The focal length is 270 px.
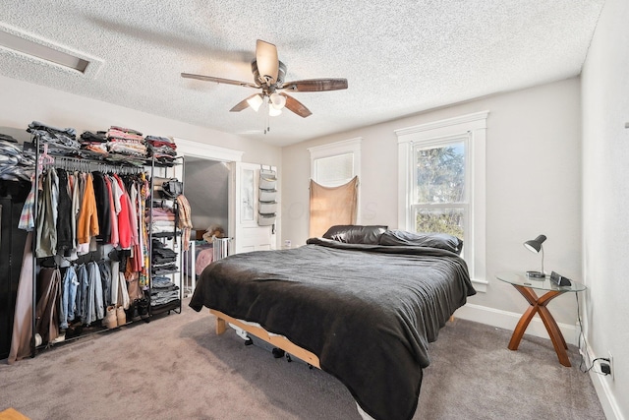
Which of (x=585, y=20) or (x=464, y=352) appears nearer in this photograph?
(x=585, y=20)

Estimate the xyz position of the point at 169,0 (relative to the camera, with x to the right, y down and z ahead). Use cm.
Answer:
(-86, -125, 163)

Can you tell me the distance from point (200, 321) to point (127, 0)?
2.73 meters

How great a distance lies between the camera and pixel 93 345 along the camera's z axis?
235 cm

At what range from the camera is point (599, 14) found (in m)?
1.72

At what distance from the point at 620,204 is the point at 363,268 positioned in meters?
1.52

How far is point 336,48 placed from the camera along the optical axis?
2.09m

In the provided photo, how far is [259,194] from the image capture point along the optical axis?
15.3ft

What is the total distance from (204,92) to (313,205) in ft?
7.56

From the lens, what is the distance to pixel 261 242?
186 inches

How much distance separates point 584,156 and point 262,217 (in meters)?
3.99

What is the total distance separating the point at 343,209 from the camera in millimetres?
4137

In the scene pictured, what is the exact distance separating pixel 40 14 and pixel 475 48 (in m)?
2.99

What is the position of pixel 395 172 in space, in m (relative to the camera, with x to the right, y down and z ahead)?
(1.08, -0.50, 3.65)

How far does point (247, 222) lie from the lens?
14.8ft

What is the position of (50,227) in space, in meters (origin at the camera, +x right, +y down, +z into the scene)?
(-2.14, 0.14, 2.22)

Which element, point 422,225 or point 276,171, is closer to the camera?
point 422,225

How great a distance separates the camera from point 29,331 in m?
2.17

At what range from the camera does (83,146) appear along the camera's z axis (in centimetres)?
259

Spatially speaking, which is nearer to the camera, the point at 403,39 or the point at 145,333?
the point at 403,39

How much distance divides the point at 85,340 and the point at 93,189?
4.48 feet

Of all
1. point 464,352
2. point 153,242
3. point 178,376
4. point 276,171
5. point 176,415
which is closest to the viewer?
point 176,415

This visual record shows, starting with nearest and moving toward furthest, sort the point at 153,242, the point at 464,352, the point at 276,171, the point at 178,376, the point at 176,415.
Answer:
the point at 176,415 < the point at 178,376 < the point at 464,352 < the point at 153,242 < the point at 276,171
